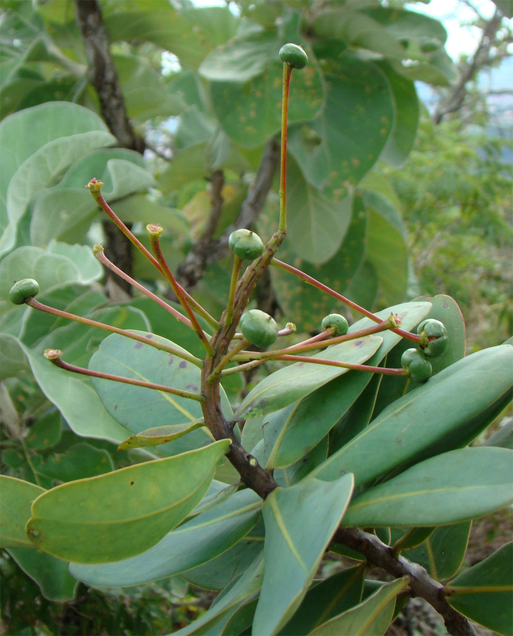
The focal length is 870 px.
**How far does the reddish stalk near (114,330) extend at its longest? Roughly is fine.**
6 centimeters

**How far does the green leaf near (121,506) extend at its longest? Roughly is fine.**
7 centimeters

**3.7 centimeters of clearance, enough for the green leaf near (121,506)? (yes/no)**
yes

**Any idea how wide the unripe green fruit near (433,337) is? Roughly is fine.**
1 centimeter

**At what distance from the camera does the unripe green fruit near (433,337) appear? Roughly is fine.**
31 centimeters

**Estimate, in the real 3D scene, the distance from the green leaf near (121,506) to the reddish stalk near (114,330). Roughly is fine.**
6 centimeters

